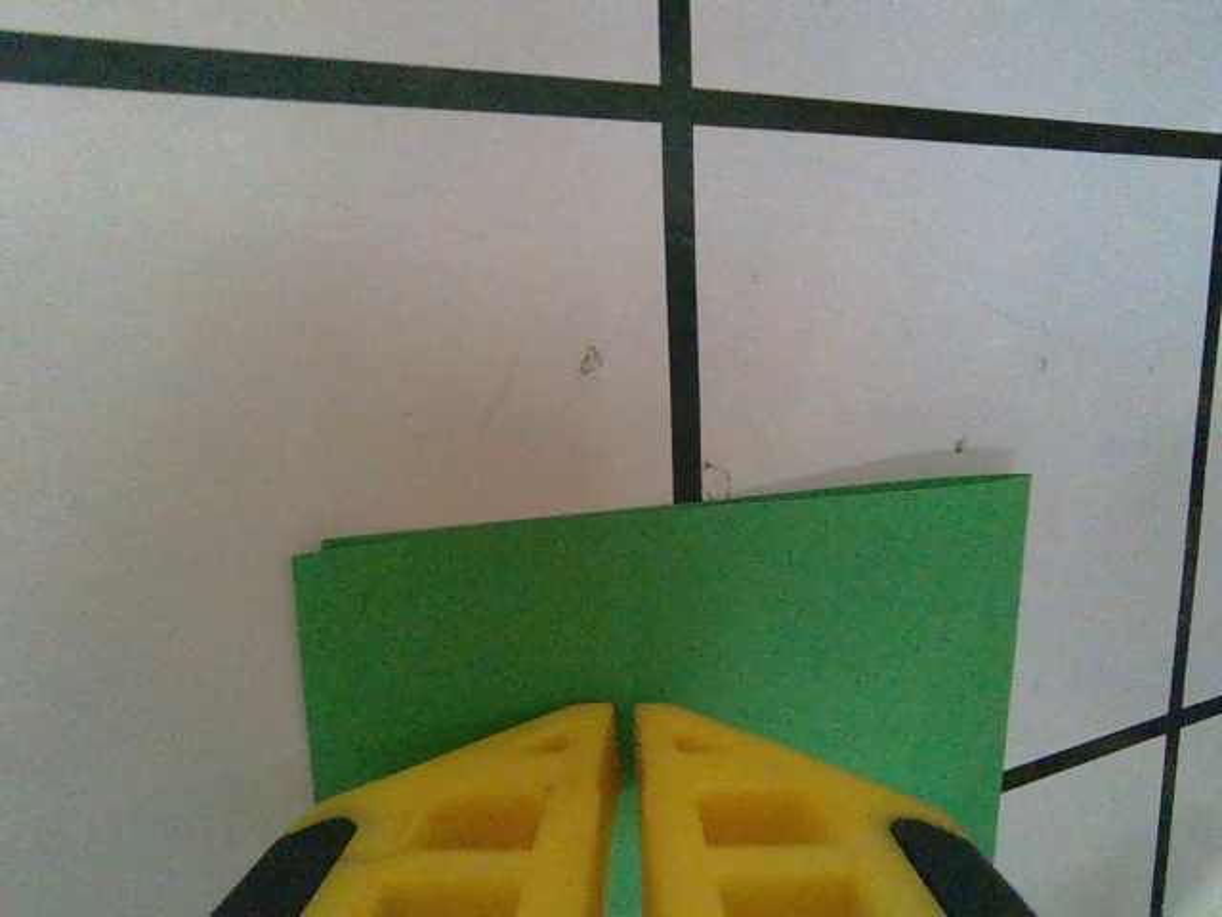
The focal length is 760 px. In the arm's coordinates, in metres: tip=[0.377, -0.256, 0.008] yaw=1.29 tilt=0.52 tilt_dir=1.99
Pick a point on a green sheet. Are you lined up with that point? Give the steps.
Green sheet: pixel (833, 621)
Going straight down, the gripper lands at: (617, 737)
Error right in the image ≈ 0.030 m
Error up in the image ≈ 0.013 m
Image right, in the arm's axes = (cos(yaw), sin(yaw)) = (cos(1.29), sin(1.29)) = (0.277, 0.961)
Image up, in the arm's axes = (-sin(yaw), cos(yaw)) = (-0.961, 0.277)
Move = error right × image right + error up × image up = 0.030 × (0.277, 0.961) + 0.013 × (-0.961, 0.277) = (-0.004, 0.032) m
New position = tip + move = (0.377, -0.256) + (-0.004, 0.032) = (0.373, -0.224) m
Length of the move = √((-0.004)² + 0.032²) = 0.032 m
Lined up (within 0.02 m)? 0.032 ≥ 0.02, so no
